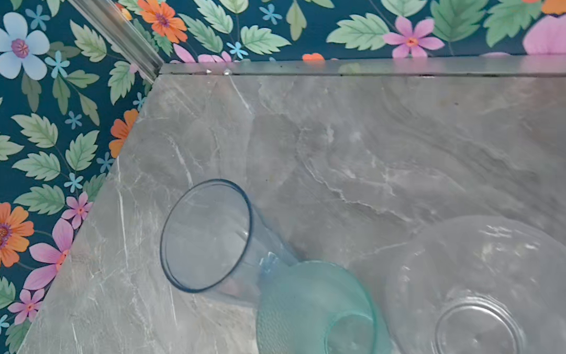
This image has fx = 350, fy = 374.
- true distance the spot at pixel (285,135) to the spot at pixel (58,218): 44.5 centimetres
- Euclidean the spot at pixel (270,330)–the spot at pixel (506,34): 35.1 centimetres
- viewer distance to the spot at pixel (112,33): 61.1 centimetres
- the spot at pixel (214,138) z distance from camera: 50.7 centimetres
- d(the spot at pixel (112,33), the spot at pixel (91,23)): 3.6 centimetres
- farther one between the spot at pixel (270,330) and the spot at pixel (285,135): The spot at pixel (285,135)
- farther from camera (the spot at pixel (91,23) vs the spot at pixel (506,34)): The spot at pixel (91,23)
